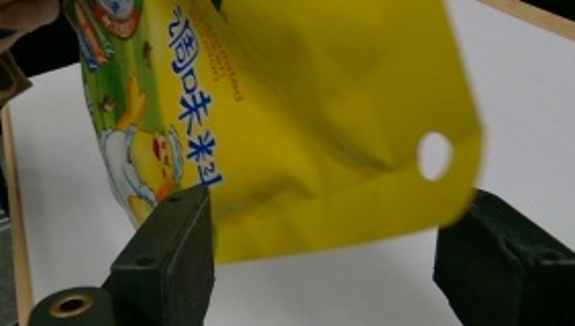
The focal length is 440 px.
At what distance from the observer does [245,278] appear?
25.9 centimetres

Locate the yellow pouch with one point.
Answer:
(286, 94)

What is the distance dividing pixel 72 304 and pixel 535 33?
1.632ft

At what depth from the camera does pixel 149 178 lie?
17.5cm

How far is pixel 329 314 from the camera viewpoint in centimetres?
23.7

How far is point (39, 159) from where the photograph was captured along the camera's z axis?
35.7cm

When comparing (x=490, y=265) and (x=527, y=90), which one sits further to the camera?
(x=527, y=90)

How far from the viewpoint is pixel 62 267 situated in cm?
27.5

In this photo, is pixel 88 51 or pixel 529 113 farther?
pixel 529 113

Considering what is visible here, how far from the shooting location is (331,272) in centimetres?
25.7

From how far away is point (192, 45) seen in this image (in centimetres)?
14.6

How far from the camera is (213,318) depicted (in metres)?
0.240

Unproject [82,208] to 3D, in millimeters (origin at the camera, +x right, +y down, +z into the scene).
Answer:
(-145, 33, 311)

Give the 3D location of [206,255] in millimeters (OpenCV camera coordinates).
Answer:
(-17, 19, 91)

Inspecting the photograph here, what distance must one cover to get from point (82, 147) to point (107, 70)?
0.665 feet

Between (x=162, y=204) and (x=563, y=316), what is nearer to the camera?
(x=563, y=316)

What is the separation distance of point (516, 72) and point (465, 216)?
36.9 cm

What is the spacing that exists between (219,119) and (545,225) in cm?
22.8
